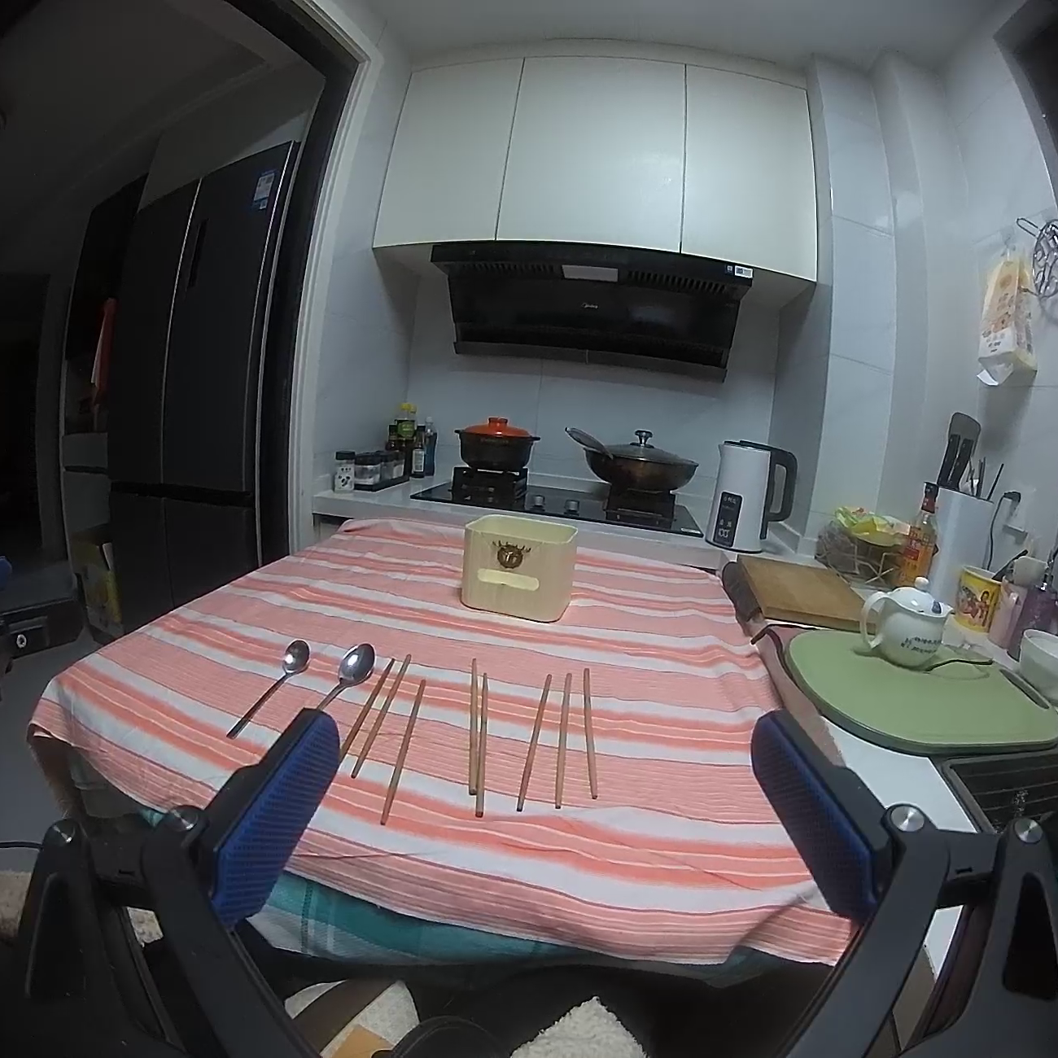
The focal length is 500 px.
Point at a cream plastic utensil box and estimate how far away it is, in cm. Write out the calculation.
Location: (518, 563)
Opposite edges: (463, 559), (573, 575)
Size in the image = sqrt((573 - 463)^2 + (575 - 559)^2) = 111 px
Physical size: about 16.9 cm
Distance from the camera = focal length * physical size / size in the image = 500 * 16.9 / 111 = 76.1 cm
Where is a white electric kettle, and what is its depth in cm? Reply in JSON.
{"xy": [744, 487], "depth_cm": 103.9}
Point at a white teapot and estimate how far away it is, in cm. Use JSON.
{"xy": [907, 615], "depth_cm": 49.5}
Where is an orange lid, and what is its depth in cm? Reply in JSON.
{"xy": [495, 427], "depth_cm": 139.4}
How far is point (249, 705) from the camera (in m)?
0.450
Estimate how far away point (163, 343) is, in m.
1.138
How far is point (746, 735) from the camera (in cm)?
49.4
